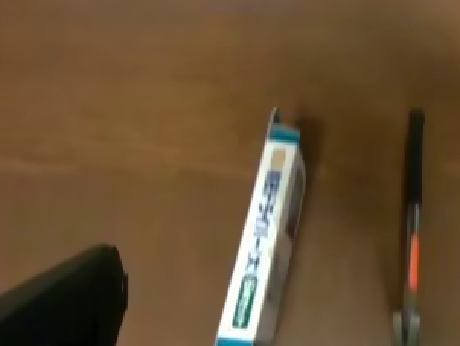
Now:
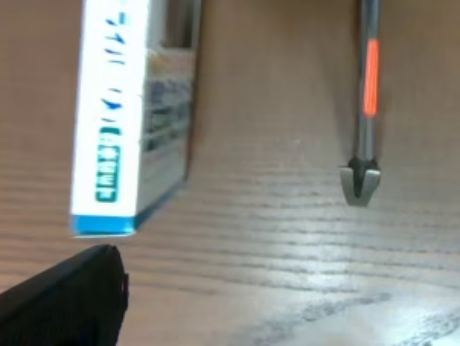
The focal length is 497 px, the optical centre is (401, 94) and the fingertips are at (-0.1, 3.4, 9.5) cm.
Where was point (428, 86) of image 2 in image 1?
[457, 276]
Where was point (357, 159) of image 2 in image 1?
[405, 313]
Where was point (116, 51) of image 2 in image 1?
[262, 227]
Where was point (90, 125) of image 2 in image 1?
[239, 273]
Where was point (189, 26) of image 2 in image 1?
[293, 228]
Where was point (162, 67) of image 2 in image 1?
[281, 246]
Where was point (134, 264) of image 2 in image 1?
out of view
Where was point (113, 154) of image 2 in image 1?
[248, 295]
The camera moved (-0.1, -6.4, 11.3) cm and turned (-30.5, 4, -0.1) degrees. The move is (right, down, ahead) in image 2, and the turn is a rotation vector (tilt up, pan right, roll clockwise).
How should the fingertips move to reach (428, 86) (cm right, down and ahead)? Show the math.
In image 1: (457, 276)
Lens distortion: small
With the camera's turn undone = (457, 276) rotated by (30.5, -4, 0.1) degrees = (419, 3)
Disparity in y = 3 - 86 = -83 px
Pixels from centre = 3 - 94 = -91 px
Depth = (focal length · move down - pixels from centre · move ahead) / disparity = (497 · (-6.4) - (-91) · 11.3) / (-83) = (-3180.8 - (-1028.3)) / (-83) = -2152.5 / (-83) = 25.9 cm
Right of the camera = (x - centre x) · depth / focal length = (428 - 401) · 25.9 / 497 = 1.4 cm
Down from the camera = (y - centre y) · depth / focal length = (86 - 94) · 25.9 / 497 = -0.4 cm
From the fingertips = (right, down, depth) - fingertips = (1.4, -0.4, 25.9) - (-0.1, 3.4, 9.5) = (1.5, -3.8, 16.4) cm
Between the fingers? no
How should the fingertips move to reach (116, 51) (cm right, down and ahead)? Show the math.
In image 1: (262, 227)
Lens distortion: small
With the camera's turn undone = (262, 227) rotated by (30.5, -4, 0.1) degrees = (223, -44)
Disparity in x = 223 - 116 = 107 px
Pixels from centre = 223 - 401 = -178 px
Depth = (focal length · move right - pixels from centre · move ahead) / disparity = (497 · (-0.1) - (-178) · 11.3) / 107 = (-49.7 - (-2011.4)) / 107 = 1961.7 / 107 = 18.3 cm
Right of the camera = (x - centre x) · depth / focal length = (116 - 401) · 18.3 / 497 = -10.5 cm
Down from the camera = (y - centre y) · depth / focal length = (51 - 94) · 18.3 / 497 = -1.6 cm
From the fingertips = (right, down, depth) - fingertips = (-10.5, -1.6, 18.3) - (-0.1, 3.4, 9.5) = (-10.4, -5.0, 8.8) cm
Between the fingers? no
